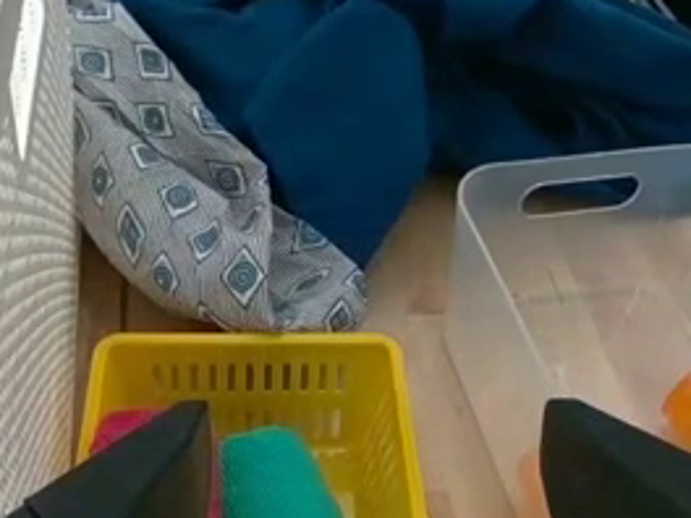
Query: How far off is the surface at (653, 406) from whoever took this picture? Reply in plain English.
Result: 15.3in, roughly.
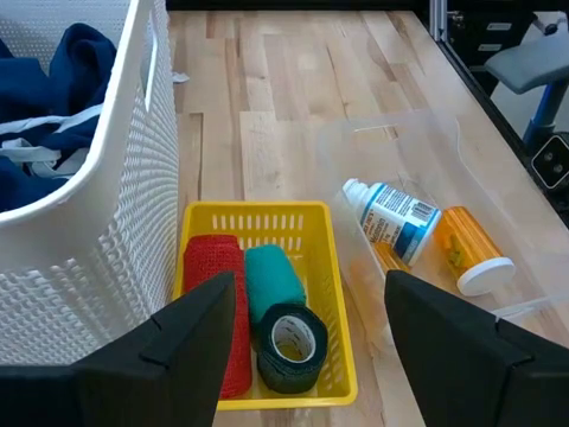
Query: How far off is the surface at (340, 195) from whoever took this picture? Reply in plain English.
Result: 13.3in, roughly.
